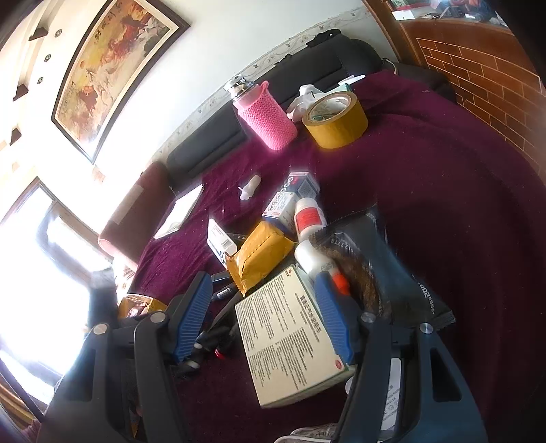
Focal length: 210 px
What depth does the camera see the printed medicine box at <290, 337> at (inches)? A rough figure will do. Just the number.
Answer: 5
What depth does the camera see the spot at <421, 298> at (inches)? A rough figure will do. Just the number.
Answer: 4
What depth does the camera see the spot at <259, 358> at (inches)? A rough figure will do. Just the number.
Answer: 5
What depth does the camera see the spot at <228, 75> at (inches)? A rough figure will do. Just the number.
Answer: 50
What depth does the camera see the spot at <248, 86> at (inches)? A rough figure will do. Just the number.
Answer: 14
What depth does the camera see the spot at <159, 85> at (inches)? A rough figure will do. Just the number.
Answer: 51
